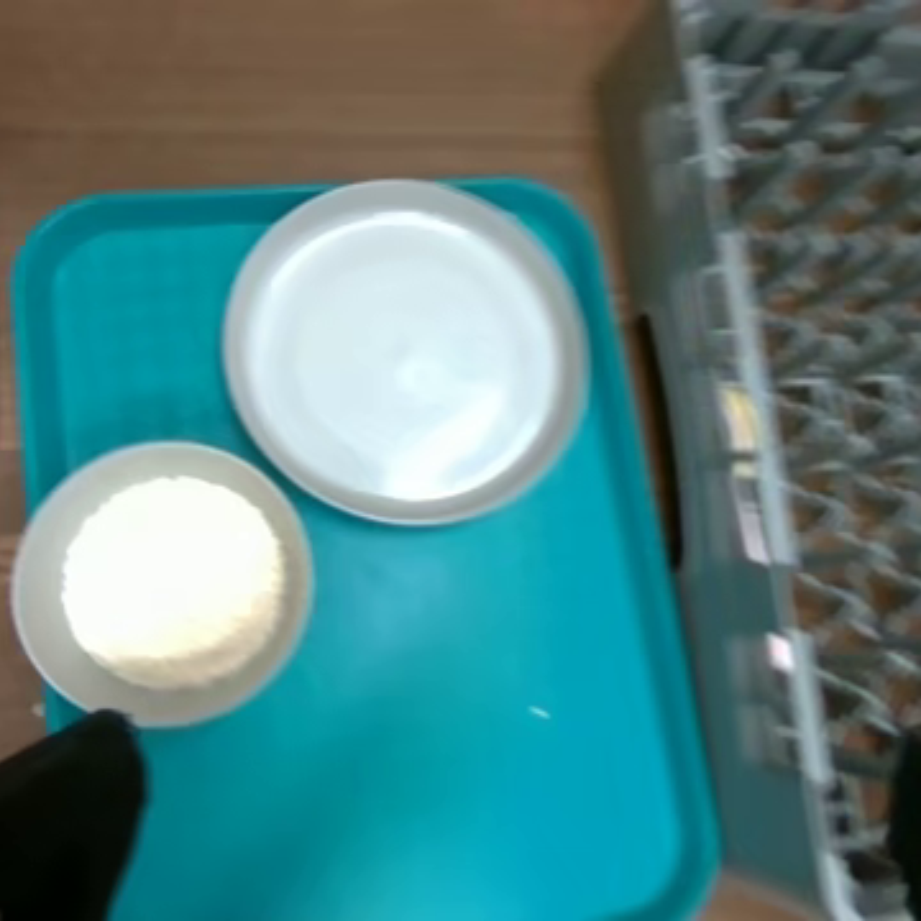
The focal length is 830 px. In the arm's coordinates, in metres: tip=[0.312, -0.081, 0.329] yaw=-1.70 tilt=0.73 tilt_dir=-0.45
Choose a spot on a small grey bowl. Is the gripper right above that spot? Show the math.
Small grey bowl: pixel (162, 459)
Spot straight below the gripper: (330, 677)
Offset right in the image ≈ -0.082 m
Offset up in the image ≈ 0.096 m
Image right, in the arm's axes = (cos(yaw), sin(yaw)) = (cos(-1.70), sin(-1.70)) = (-0.129, -0.992)
Image up, in the arm's axes = (-sin(yaw), cos(yaw)) = (0.992, -0.129)
Move = offset right × image right + offset up × image up = -0.082 × (-0.129, -0.992) + 0.096 × (0.992, -0.129) = (0.106, 0.069) m
Goal = tip + move = (0.312, -0.081) + (0.106, 0.069) = (0.418, -0.012) m
Length of the move = √(0.106² + 0.069²) = 0.126 m
Lined up (within 0.02 m)? 0.126 ≥ 0.02, so no
